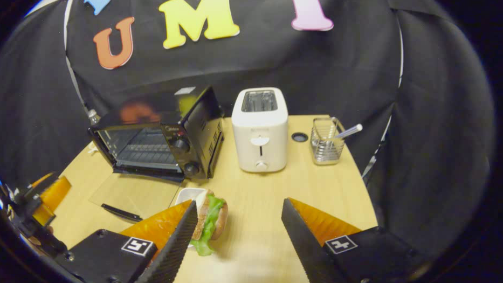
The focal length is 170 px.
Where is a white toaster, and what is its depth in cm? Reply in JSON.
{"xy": [260, 128], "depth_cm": 36.5}
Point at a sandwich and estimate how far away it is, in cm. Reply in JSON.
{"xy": [211, 220], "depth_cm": 22.8}
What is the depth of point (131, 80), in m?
0.769
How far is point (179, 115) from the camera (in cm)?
33.2
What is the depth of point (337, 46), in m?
0.515
